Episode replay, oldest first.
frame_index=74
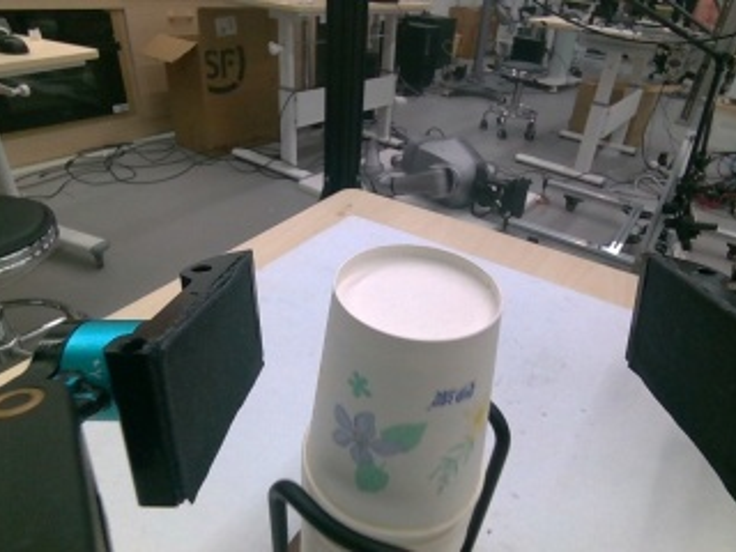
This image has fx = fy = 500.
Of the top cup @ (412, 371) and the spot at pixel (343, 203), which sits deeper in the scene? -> spot at pixel (343, 203)
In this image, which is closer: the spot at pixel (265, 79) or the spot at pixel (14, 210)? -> spot at pixel (14, 210)
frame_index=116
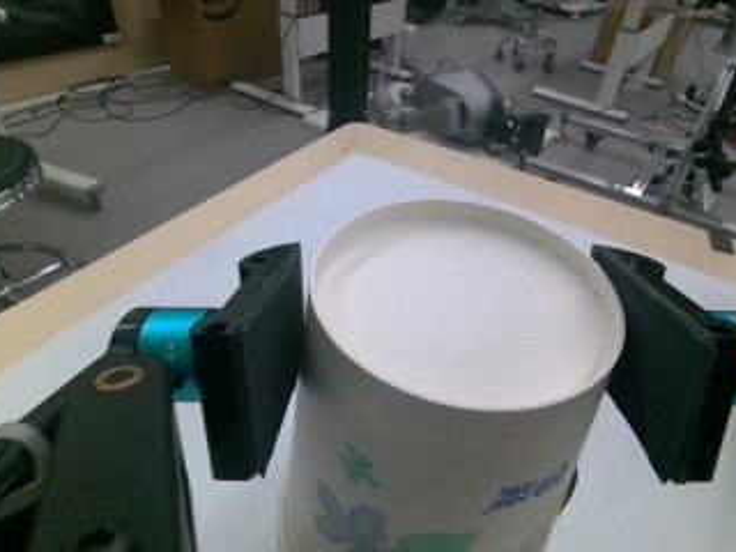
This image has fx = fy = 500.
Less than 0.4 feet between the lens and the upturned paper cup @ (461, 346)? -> yes
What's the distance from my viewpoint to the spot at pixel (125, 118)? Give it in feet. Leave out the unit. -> 6.8
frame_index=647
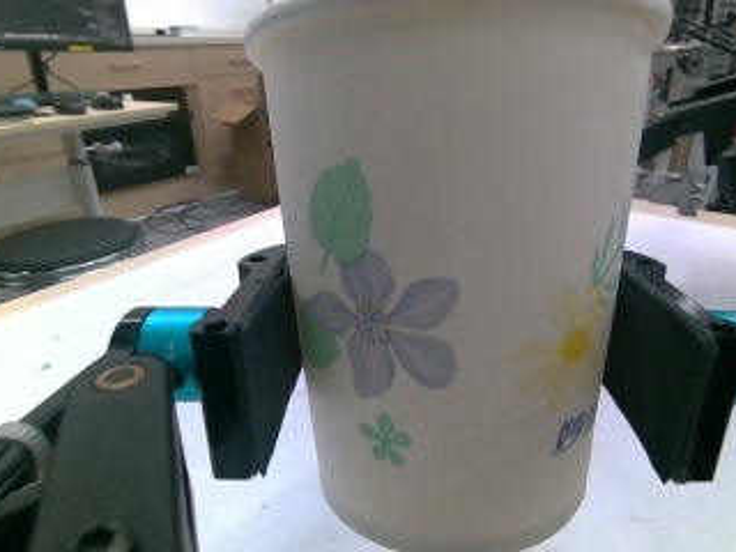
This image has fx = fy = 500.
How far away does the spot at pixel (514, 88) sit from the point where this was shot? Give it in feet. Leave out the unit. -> 0.2
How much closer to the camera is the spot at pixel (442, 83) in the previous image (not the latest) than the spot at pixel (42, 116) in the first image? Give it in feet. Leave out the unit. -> 1.2
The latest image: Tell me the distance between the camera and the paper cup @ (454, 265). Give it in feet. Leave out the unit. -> 0.2
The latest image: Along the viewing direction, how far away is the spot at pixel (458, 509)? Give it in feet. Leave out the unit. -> 0.3
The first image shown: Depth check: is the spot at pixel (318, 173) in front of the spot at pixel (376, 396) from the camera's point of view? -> no
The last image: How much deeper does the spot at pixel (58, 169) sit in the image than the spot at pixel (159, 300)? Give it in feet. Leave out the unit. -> 4.5
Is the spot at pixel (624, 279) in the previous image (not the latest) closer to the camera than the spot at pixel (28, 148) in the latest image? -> yes
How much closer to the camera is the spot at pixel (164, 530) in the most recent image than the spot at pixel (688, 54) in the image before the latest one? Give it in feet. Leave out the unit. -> 8.7
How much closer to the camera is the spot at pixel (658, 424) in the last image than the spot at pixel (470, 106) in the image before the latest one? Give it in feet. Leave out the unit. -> 5.8
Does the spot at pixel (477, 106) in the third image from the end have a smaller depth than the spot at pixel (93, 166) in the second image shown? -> no
